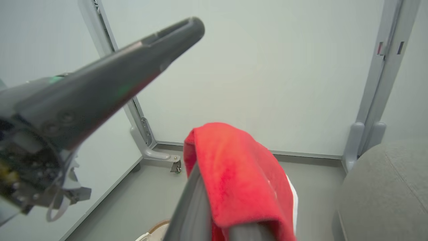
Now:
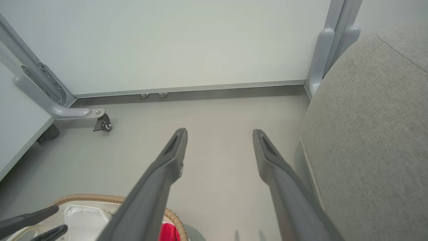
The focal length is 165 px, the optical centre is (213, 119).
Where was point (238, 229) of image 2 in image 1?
out of view
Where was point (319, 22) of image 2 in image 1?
[351, 117]
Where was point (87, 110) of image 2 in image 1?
[168, 155]
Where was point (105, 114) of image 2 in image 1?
[179, 160]
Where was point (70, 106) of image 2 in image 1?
[153, 149]
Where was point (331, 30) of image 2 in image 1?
[361, 124]
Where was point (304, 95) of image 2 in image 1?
[341, 168]
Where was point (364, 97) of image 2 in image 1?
[373, 188]
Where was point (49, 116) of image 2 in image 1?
[141, 155]
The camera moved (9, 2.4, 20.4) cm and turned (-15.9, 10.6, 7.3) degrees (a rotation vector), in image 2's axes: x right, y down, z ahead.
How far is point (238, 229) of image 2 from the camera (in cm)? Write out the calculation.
In image 1: out of view, so can't triangulate
Estimated depth ~ 35.0 cm
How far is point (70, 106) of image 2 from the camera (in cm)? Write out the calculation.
In image 1: (153, 149)
Lens distortion: small
Without the rotation = (153, 149) rotated by (15.9, -10.6, -7.3) degrees = (119, 113)
Disparity in x = 119 - 70 = 49 px
Pixels from centre = 119 - 213 = -94 px
Depth = (focal length * move right - pixels from centre * move ahead) / disparity = (165 * 9 - (-94) * 20.4) / 49 = (1485 - (-1917.6)) / 49 = 3402.6 / 49 = 69.4 cm
